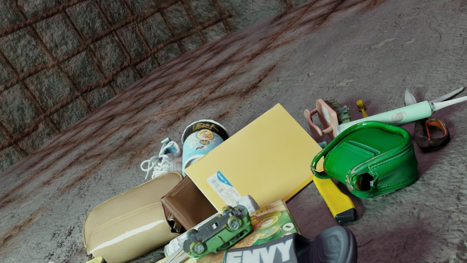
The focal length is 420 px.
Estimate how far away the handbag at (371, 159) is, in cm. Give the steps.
Edges: (310, 163), (418, 164)
Real size across the view: about 15.1 cm
Apparent size = sqrt((418 - 310)^2 + (164 - 163)^2) = 108 px
Depth = focal length * real size / apparent size = 420 * 15.1 / 108 = 58.7 cm
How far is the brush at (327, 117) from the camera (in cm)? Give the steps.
Edges: (304, 116), (350, 116)
Real size across the view: about 8.9 cm
Apparent size = 350 - 304 = 46 px
Depth = focal length * real size / apparent size = 420 * 8.9 / 46 = 81.3 cm
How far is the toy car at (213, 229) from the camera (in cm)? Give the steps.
Edges: (186, 254), (248, 211)
Real size across the view: about 9.2 cm
Apparent size = sqrt((248 - 186)^2 + (254 - 211)^2) = 75 px
Depth = focal length * real size / apparent size = 420 * 9.2 / 75 = 51.5 cm
